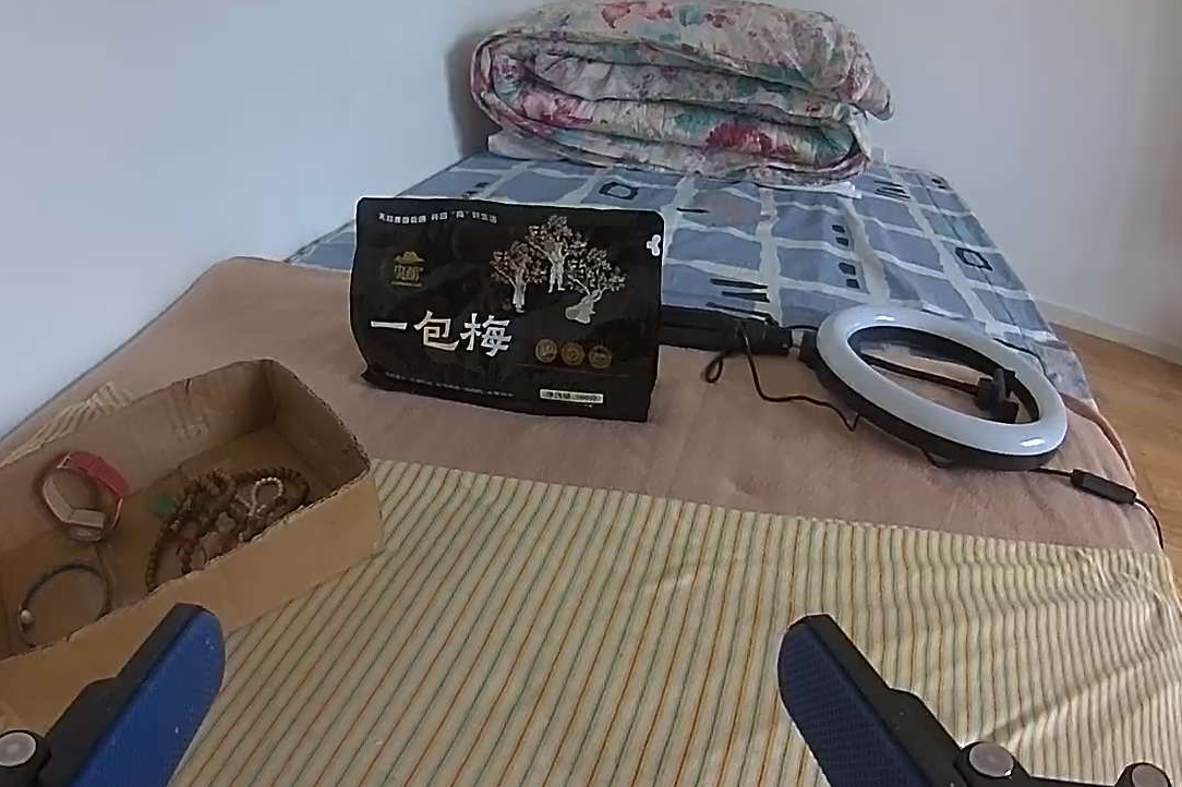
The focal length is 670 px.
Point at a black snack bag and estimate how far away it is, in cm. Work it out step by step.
Pixel: (474, 300)
Edge pixels: (498, 407), (512, 204)
Span in the image = √((512 − 498)² + (407 − 204)²) = 203 px
Real span ≈ 15.0 cm
Distance from the camera = focal length × real span / span in the image = 670 × 15.0 / 203 = 49.5 cm
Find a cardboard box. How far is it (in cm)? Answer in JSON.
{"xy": [250, 412], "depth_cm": 46.6}
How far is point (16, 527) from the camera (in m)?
0.371
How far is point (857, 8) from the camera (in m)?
1.149
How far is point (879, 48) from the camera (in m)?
1.181
